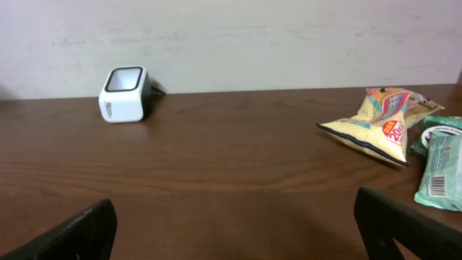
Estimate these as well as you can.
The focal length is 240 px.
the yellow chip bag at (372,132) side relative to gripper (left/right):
right
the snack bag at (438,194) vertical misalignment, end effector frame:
down 11 cm
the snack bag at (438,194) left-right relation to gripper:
right
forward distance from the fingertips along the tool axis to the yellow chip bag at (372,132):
24 cm
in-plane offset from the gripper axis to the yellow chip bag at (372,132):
right 21 cm, then down 7 cm
